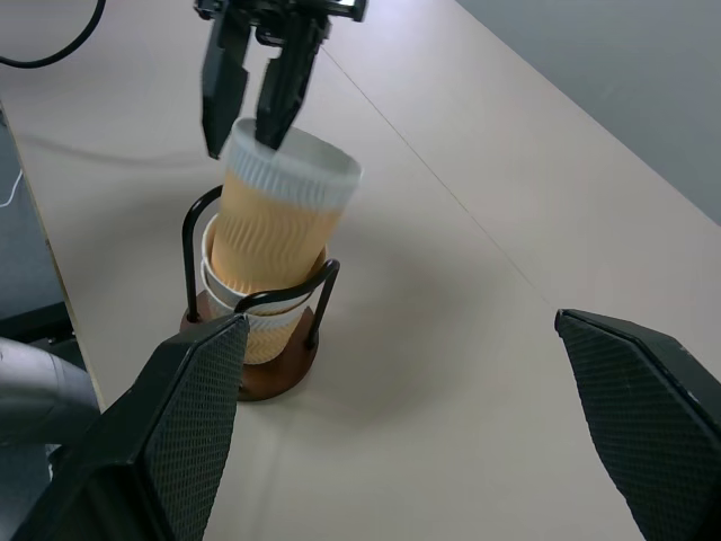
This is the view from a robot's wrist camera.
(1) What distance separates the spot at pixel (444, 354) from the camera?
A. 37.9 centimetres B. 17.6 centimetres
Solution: A. 37.9 centimetres
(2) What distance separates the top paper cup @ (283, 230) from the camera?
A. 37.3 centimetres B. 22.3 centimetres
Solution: B. 22.3 centimetres
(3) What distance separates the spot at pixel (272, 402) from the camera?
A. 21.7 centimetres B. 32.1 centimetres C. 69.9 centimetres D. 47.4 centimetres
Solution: B. 32.1 centimetres
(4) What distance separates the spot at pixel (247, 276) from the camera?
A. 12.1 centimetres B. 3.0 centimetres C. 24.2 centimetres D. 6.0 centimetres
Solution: C. 24.2 centimetres
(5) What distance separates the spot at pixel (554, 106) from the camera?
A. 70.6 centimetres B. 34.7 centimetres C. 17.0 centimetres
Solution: A. 70.6 centimetres
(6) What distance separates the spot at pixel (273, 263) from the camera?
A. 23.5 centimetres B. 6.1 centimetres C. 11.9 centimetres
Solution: A. 23.5 centimetres
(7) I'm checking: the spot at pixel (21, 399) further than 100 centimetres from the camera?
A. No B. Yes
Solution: A. No
